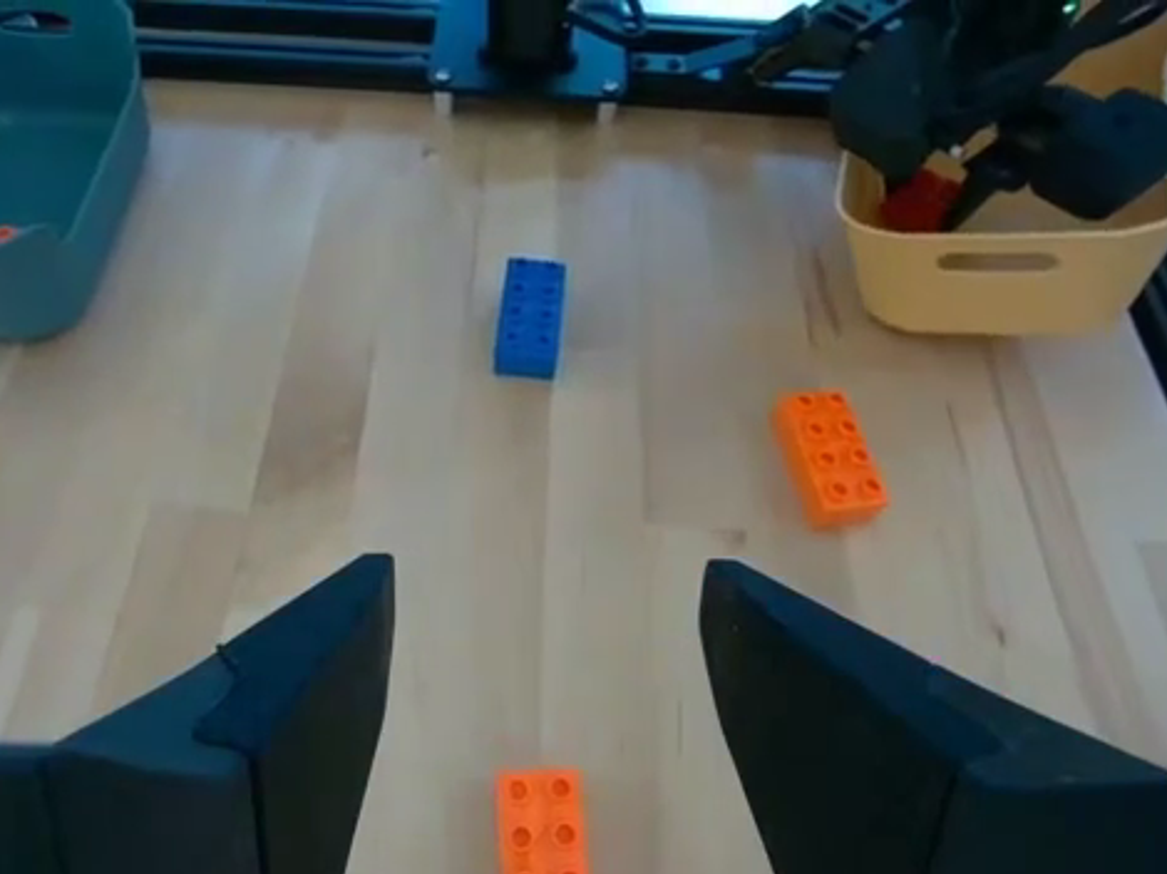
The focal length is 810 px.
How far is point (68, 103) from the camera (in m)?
0.514
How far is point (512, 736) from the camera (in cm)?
33.4
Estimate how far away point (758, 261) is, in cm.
47.0
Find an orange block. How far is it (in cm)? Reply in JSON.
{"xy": [545, 857], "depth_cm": 29.5}
